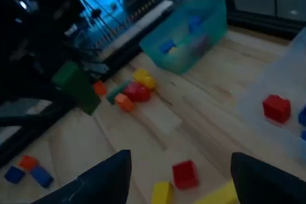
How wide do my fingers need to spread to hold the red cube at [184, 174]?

3.6 centimetres

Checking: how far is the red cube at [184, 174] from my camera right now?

32.2 centimetres

